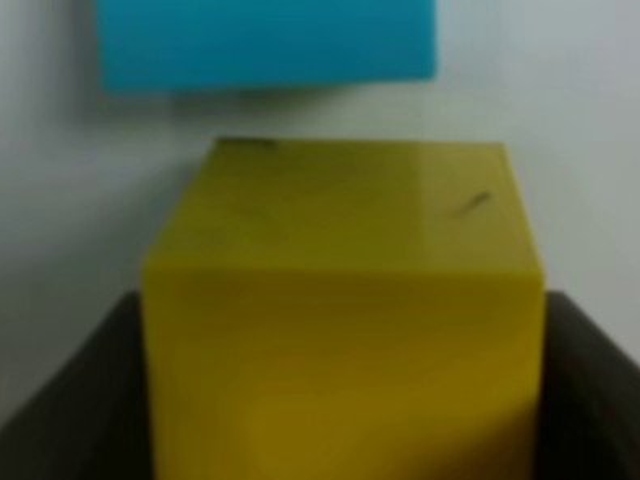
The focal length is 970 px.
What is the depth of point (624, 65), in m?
0.16
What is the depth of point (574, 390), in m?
0.09
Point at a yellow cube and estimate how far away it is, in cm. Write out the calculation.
Pixel: (345, 305)
Opposite edges: (145, 321), (543, 321)
Apparent size = 543 - 145 = 398 px
True size: about 3.9 cm
Depth = focal length * true size / apparent size = 970 * 3.9 / 398 = 9.5 cm
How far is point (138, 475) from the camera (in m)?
0.10
